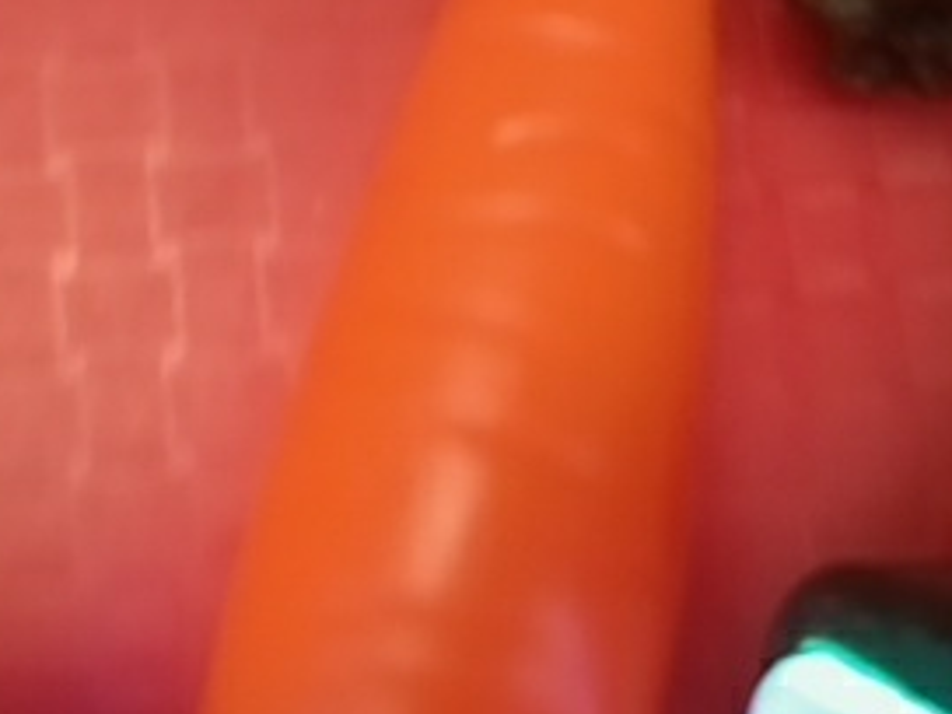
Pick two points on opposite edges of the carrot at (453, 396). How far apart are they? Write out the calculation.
Physical size ≈ 2.6 cm
Endpoints: (303, 377), (695, 429)
Size in pixels = √((695 - 303)² + (429 - 377)²) = 395 px
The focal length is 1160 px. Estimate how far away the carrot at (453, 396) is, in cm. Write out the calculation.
Depth = focal length · physical size / size in pixels = 1160 · 2.6 / 395 = 7.6 cm
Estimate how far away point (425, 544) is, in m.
0.069
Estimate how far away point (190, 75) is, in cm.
9.6
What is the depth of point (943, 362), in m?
0.092
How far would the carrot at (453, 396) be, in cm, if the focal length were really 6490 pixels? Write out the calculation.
Depth = focal length · physical size / size in pixels = 6490 · 2.6 / 395 = 42.7 cm
